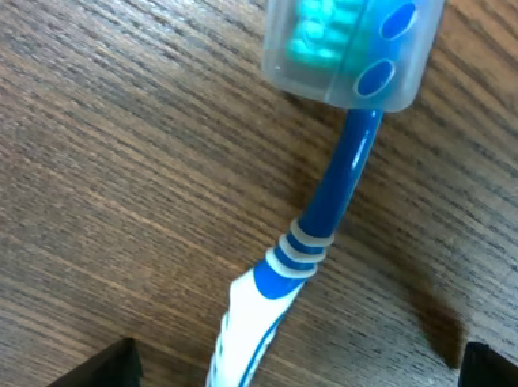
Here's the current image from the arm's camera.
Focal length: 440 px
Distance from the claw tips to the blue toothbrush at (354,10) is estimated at 7.0 cm.
